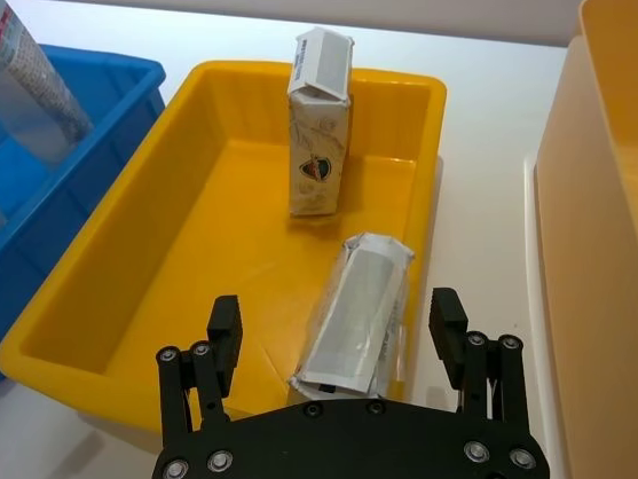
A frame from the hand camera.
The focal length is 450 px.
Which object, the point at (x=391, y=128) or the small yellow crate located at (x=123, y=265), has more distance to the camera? the point at (x=391, y=128)
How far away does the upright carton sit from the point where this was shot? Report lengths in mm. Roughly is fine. 253mm
